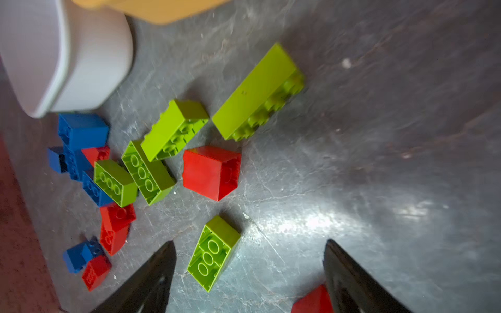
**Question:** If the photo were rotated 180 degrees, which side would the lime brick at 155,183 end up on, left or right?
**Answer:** right

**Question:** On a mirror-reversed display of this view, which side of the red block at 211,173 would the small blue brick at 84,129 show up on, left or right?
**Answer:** right

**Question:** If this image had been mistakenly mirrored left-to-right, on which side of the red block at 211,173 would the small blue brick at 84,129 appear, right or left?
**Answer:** right

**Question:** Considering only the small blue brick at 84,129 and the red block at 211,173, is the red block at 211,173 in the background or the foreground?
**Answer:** the foreground

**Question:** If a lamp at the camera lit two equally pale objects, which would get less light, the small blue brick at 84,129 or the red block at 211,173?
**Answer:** the small blue brick

